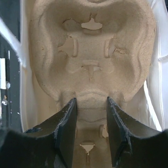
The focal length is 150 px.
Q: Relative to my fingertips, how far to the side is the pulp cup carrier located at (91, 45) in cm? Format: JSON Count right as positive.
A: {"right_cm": -0.1}
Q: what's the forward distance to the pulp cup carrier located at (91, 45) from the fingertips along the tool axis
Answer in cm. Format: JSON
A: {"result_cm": 5.6}
